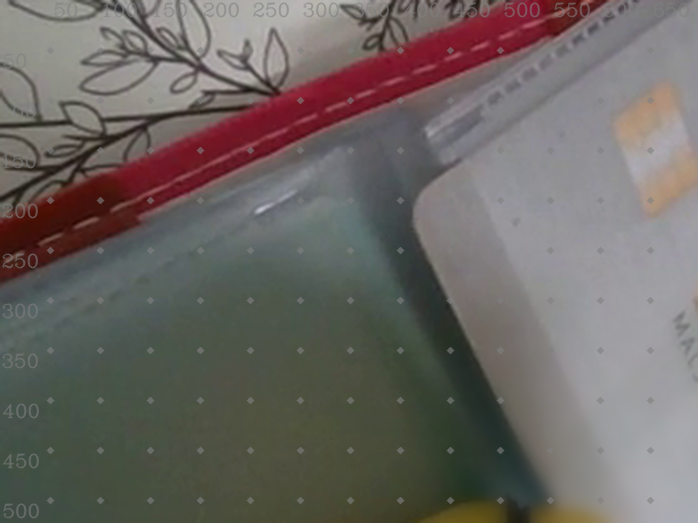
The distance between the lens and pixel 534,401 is 9.0 cm.
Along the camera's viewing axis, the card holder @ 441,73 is 9.1 cm out.
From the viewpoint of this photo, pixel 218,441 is 8.7 cm away.
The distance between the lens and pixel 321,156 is 8.5 cm.
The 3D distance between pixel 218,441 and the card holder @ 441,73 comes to 3.9 cm.
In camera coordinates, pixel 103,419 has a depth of 8.3 cm.
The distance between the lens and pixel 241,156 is 8.8 cm.
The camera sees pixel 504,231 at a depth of 8.6 cm.
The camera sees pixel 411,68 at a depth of 9.1 cm.
